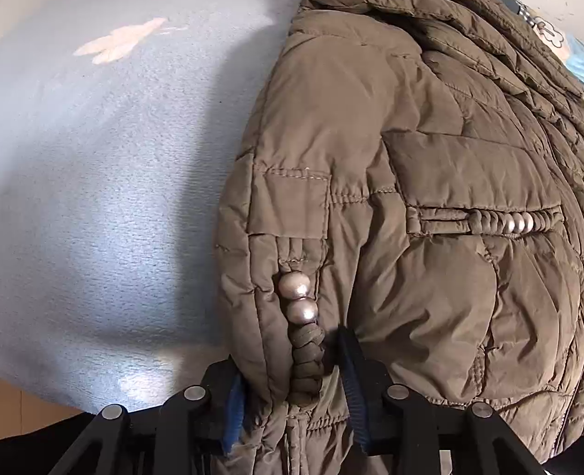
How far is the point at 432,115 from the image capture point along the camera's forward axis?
0.128 metres

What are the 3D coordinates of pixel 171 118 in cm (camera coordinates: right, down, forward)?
(-6.7, -6.8, 14.0)

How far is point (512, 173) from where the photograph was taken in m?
0.122

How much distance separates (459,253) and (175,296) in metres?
0.121

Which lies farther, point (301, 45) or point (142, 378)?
point (301, 45)

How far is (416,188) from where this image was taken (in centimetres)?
11.2

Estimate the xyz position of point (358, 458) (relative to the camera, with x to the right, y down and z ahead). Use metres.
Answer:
(0.027, 0.089, 0.088)

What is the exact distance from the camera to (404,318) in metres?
0.098

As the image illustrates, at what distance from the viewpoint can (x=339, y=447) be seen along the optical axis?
9.0cm

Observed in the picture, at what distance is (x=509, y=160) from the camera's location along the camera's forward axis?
12.5 centimetres

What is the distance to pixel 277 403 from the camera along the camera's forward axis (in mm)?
86

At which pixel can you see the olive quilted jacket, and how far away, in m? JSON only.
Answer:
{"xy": [414, 214], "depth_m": 0.110}

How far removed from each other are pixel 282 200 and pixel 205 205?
41 mm

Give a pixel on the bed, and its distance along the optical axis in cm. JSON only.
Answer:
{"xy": [69, 187], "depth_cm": 11.5}

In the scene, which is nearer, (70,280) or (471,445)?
(471,445)

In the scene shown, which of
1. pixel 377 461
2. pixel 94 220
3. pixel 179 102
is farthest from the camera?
pixel 179 102

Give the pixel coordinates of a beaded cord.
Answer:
(299,301)

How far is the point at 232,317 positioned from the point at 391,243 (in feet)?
0.211

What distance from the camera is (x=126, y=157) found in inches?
4.96

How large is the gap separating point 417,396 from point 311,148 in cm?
9.5
